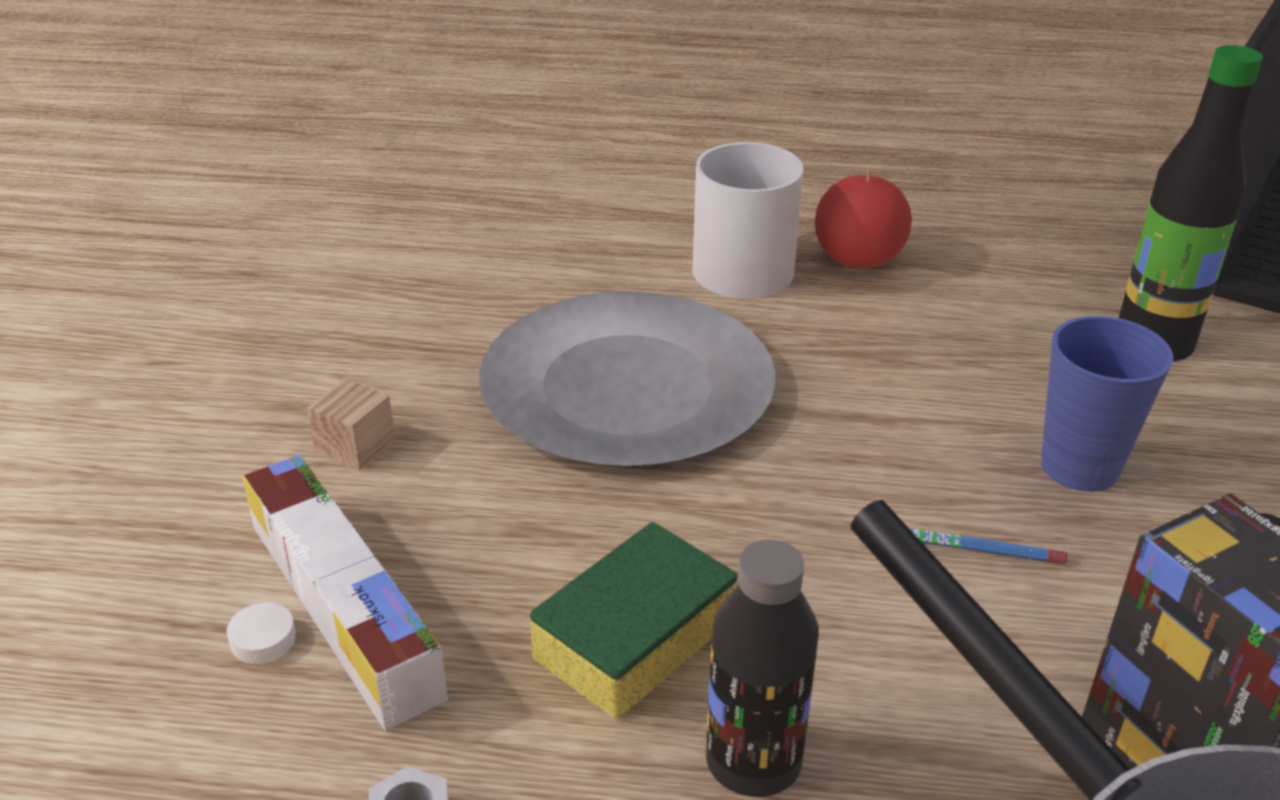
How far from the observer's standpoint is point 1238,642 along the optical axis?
1.910 feet

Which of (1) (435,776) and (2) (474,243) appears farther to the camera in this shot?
(2) (474,243)

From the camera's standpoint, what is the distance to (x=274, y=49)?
4.800 ft

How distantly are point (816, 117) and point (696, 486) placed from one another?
59.2 cm

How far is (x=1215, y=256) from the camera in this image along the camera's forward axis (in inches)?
36.84

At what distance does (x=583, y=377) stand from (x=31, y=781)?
0.448 m

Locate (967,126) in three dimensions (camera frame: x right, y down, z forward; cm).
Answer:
(33.0, -27.5, 131.5)

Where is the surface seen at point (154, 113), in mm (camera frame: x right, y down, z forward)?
(-493, -291, 1327)

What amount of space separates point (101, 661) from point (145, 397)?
0.838 ft

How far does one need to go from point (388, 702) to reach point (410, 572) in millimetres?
122

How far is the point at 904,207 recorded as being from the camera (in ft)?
3.471

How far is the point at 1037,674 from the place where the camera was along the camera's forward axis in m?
0.579

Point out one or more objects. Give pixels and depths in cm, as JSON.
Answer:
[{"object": "pencil", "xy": [991, 546], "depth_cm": 81.5}, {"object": "box", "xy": [347, 592], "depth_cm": 72.7}]

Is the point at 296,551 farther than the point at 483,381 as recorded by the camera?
No

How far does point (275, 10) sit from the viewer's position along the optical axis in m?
1.559

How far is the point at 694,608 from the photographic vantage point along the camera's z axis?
0.728m

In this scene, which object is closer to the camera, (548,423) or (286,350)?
(548,423)

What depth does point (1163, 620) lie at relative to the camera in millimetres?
620
